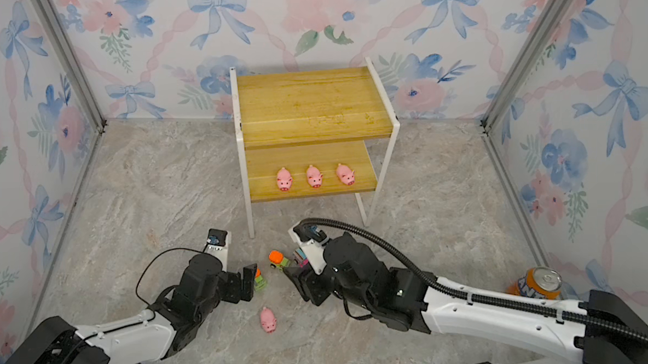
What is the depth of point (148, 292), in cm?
90.3
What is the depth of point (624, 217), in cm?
78.4
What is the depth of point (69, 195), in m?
1.115
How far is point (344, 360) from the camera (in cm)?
81.7
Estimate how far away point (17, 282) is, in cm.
86.8
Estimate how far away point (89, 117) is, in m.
1.208
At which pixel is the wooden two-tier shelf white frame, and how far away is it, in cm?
(296, 122), 76.8 cm
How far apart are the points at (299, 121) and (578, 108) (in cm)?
65.0
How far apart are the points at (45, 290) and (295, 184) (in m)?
0.634
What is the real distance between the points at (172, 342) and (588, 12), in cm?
106.4
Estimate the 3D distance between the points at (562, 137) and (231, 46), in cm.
83.0
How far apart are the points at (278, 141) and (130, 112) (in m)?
0.681
